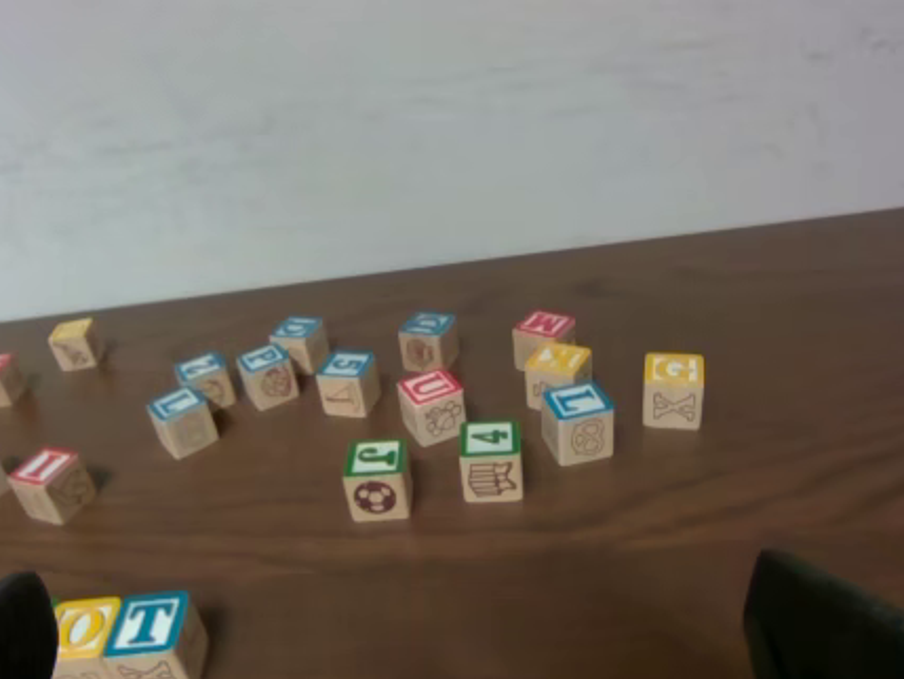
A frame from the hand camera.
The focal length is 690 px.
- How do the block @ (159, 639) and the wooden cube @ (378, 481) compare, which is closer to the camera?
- the block
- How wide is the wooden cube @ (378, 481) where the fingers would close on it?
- 32 millimeters
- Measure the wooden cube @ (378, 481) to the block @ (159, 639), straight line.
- 122 millimeters
